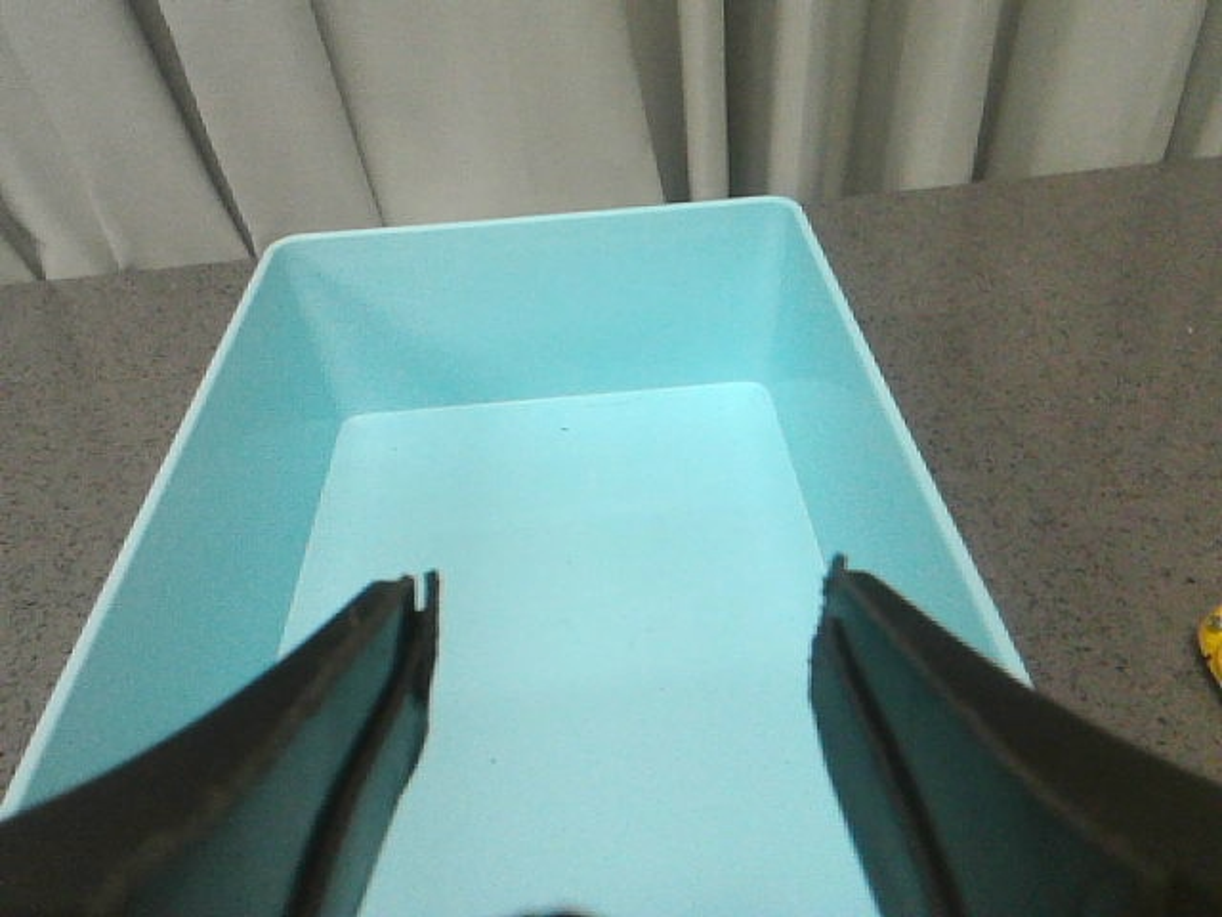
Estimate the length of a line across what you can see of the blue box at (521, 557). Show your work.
Physical span ~ 23.7 cm
Edges: (117, 560), (967, 555)
Apparent span = sqrt((967 - 117)**2 + (560 - 555)**2) = 850 px
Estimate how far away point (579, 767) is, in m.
0.322
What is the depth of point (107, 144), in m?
0.558
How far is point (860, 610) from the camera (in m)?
0.105
